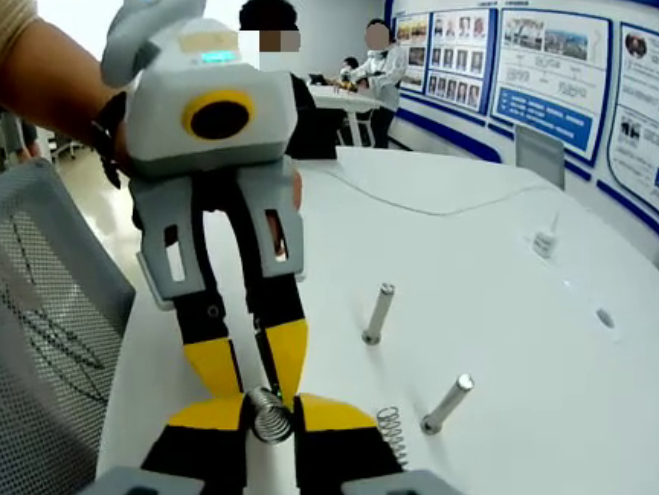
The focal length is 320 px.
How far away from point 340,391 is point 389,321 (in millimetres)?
95

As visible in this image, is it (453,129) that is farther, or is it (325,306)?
(453,129)

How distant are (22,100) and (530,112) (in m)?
2.834

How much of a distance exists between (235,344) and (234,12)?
14.887ft

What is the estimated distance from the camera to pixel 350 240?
41.7cm

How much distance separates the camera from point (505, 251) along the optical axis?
45.5 centimetres

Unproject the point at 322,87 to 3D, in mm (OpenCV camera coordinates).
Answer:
(-18, -1466, 2721)

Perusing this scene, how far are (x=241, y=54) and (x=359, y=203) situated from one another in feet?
1.407

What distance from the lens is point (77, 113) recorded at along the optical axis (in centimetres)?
17.4

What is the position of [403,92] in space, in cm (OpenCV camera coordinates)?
(104.7, -201.7, 384.5)

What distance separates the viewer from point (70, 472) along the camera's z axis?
0.140m

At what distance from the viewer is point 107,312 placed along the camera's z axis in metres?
0.249

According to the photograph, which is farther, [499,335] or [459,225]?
[459,225]

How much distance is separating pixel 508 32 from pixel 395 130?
7.475 ft

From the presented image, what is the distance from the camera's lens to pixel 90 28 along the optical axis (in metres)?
2.562

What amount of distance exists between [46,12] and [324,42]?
3944 millimetres

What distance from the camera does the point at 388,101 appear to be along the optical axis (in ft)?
7.832

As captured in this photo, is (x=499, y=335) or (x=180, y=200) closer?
(x=180, y=200)

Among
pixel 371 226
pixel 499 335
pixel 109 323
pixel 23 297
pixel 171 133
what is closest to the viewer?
pixel 171 133

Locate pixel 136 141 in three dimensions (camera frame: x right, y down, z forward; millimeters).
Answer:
(-77, -44, 109)

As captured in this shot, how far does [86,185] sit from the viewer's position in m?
2.233

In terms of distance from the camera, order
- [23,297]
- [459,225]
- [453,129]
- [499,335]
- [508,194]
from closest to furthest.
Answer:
[23,297] < [499,335] < [459,225] < [508,194] < [453,129]

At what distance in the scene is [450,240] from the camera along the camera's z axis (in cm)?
45.5
